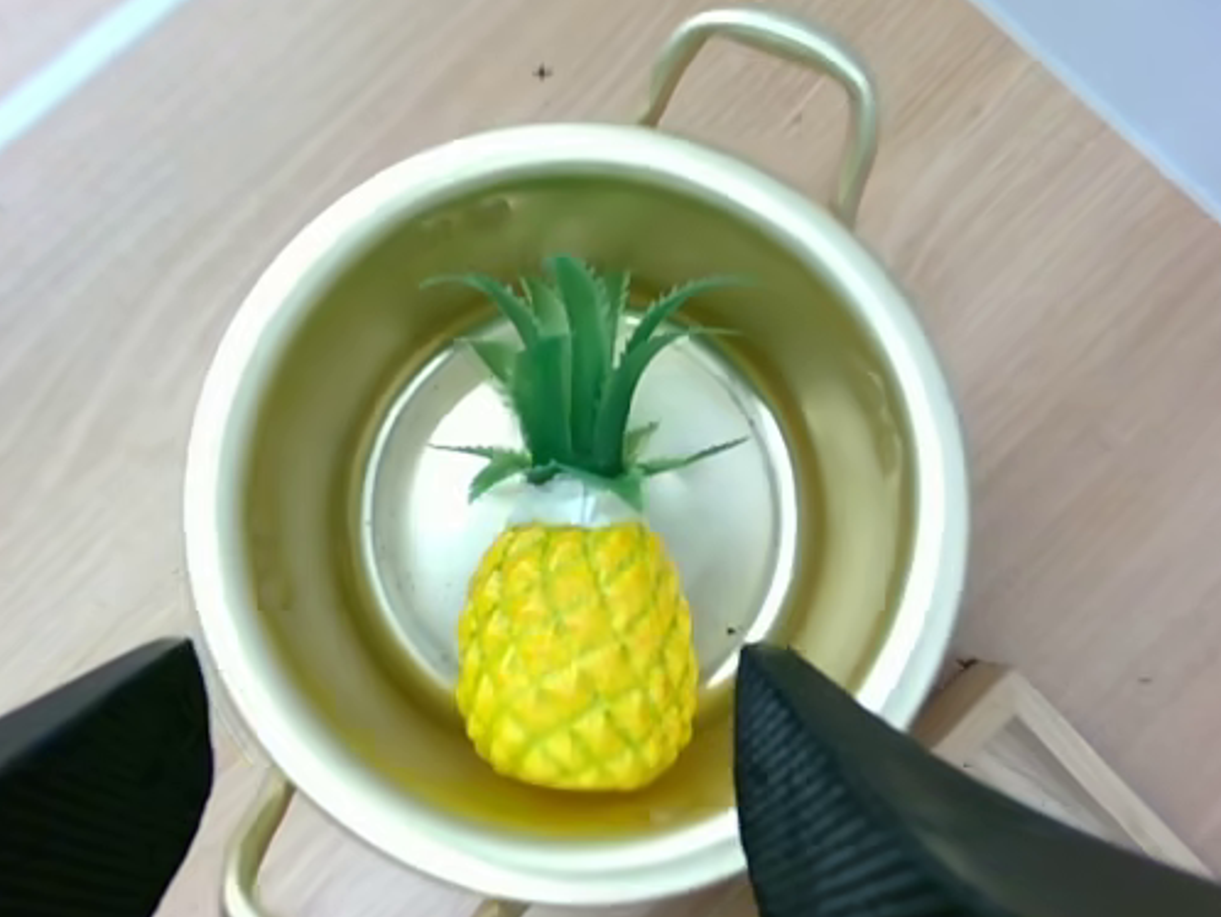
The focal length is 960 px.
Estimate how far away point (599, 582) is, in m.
0.21
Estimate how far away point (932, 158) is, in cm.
28.9
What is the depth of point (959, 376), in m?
0.28
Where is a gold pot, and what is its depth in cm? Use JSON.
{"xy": [334, 538], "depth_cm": 25.0}
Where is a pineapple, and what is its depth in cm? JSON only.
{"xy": [574, 633], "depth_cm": 20.9}
